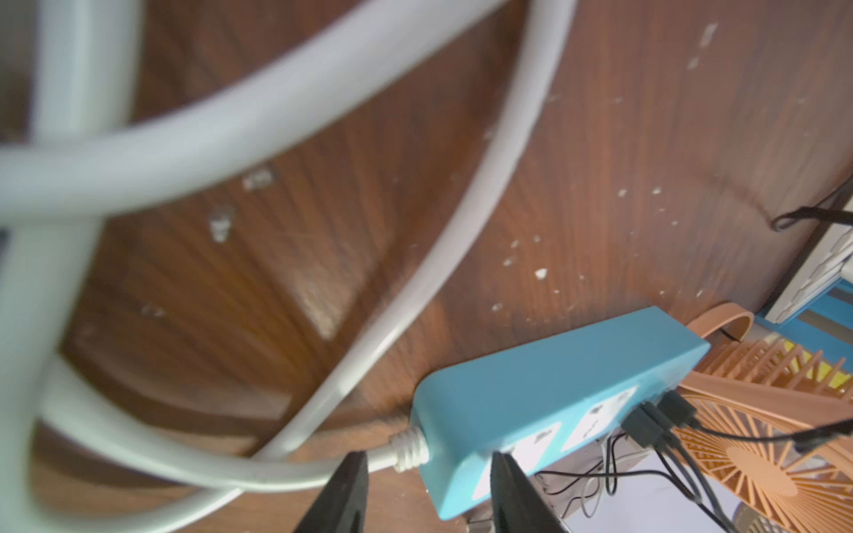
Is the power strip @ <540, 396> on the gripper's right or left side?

Pretty sure it's right.

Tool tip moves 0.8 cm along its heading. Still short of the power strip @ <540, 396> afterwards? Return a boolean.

True

